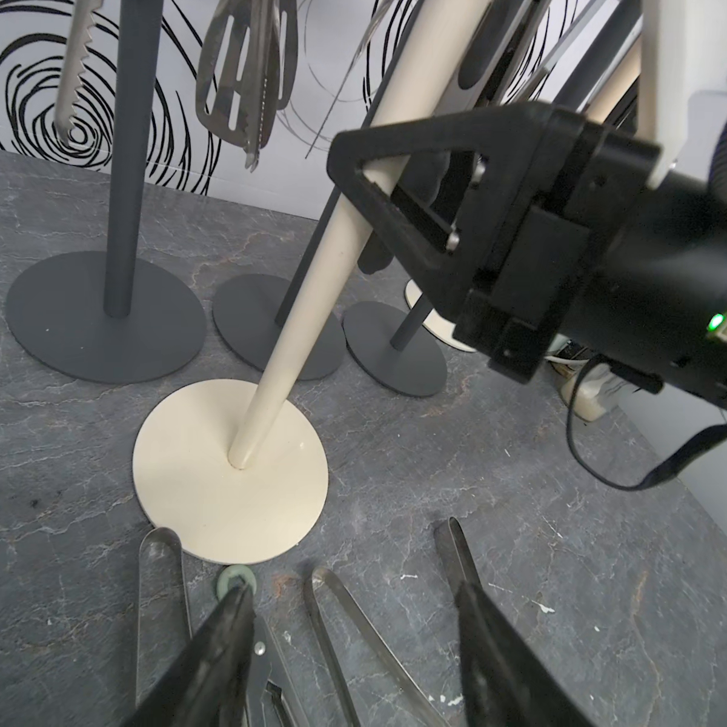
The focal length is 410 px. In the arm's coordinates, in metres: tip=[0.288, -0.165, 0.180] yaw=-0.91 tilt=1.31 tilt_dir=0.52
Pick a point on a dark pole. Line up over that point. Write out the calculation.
Dark pole: pixel (139, 23)
Where the gripper would land: (194, 716)
Gap right in the picture: about -0.130 m
Gap up in the picture: about 0.226 m
Picture right, in the arm's axes = (cos(yaw), sin(yaw)) = (cos(-0.91), sin(-0.91)) = (0.614, -0.790)
Picture up, in the arm's axes = (-sin(yaw), cos(yaw)) = (0.790, 0.614)
Move = gap right * picture right + gap up * picture up = -0.130 * (0.614, -0.790) + 0.226 * (0.790, 0.614) = (0.099, 0.241) m
New position = tip + move = (0.288, -0.165) + (0.099, 0.241) = (0.387, 0.076) m
Length of the move = sqrt(0.099^2 + 0.241^2) = 0.261 m
Lined up to begin with (within 0.02 m)? 0.261 >= 0.02, so no
